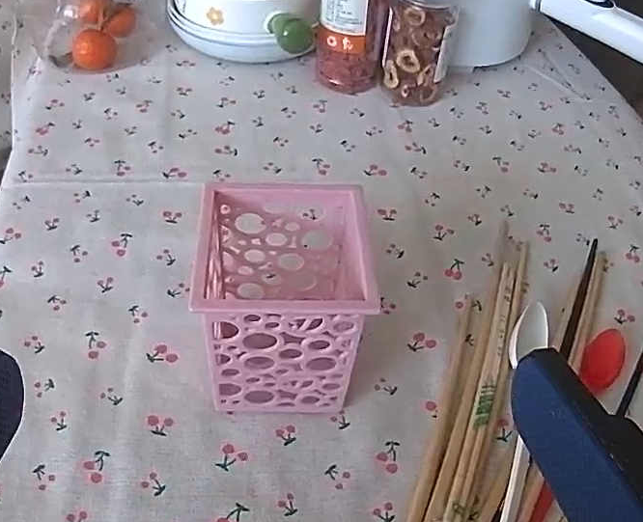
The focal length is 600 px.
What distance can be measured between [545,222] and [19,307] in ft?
1.233

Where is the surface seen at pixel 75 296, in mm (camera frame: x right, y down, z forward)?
(-152, 25, 348)

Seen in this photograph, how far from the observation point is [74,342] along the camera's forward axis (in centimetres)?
32.8

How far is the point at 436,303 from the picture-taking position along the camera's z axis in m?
0.373

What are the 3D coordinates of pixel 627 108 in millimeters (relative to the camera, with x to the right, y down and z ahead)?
(327, -150, 552)

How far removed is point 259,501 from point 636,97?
1195 millimetres

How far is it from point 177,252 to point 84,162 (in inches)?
4.68

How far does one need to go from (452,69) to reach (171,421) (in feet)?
1.394

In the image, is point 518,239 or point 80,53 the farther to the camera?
point 80,53

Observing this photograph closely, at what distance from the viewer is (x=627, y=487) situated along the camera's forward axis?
0.240 ft

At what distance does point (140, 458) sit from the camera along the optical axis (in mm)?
286

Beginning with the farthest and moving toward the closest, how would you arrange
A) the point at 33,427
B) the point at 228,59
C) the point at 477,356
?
1. the point at 228,59
2. the point at 477,356
3. the point at 33,427

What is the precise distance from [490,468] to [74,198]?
0.327m

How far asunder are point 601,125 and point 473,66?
0.142m

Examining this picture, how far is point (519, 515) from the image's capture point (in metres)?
0.274

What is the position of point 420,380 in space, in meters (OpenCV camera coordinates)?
(0.057, 0.070, 0.335)

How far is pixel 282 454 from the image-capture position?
0.977 feet

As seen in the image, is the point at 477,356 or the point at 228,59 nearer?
the point at 477,356

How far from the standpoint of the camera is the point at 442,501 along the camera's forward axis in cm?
28.0

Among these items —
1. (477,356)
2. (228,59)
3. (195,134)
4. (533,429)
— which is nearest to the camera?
(533,429)

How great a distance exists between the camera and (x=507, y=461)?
29.9cm

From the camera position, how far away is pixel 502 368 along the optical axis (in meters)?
0.337
